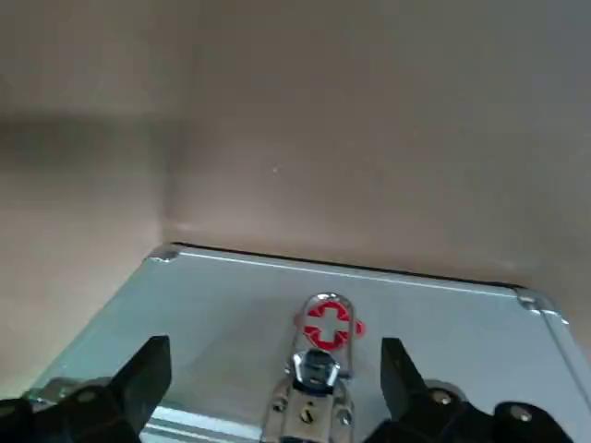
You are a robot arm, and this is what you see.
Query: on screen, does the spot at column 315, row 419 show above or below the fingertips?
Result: Below
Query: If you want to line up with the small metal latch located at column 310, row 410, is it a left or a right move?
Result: Right
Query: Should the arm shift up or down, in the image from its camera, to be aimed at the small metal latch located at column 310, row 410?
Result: Down
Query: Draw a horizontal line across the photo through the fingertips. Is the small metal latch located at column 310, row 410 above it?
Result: No
